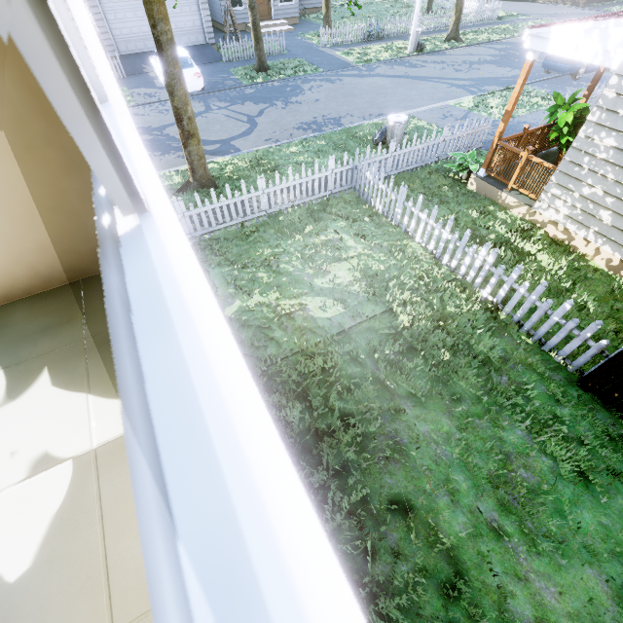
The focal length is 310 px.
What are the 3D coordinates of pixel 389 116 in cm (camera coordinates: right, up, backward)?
(263, 654, -1044)

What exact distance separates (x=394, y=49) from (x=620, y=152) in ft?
63.9

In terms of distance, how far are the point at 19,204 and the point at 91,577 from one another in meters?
1.32

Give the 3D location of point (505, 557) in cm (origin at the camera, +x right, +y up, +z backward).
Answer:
(237, -299, -379)

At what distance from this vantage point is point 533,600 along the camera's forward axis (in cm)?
355

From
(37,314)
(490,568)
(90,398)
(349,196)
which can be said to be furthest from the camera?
(349,196)

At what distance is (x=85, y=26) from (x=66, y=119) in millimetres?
581

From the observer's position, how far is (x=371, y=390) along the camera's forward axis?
5.16 meters

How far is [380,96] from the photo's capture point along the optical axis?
47.9 feet

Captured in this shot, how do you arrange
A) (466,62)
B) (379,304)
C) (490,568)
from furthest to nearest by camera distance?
(466,62) → (379,304) → (490,568)

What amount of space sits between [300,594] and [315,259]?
7.18 meters

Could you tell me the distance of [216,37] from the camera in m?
21.8

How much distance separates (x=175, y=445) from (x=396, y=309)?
6198 mm

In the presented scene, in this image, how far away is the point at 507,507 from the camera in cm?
411

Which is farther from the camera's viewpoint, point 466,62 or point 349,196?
point 466,62

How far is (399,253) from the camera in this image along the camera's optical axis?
7305mm

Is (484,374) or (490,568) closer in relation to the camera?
(490,568)

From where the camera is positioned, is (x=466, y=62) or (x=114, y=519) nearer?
(x=114, y=519)

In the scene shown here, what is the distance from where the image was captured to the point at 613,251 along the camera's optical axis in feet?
21.7

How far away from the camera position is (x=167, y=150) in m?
11.4

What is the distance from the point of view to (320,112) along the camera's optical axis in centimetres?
1350

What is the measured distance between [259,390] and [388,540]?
2747mm

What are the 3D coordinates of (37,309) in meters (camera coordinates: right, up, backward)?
(-1.26, 0.01, -1.43)
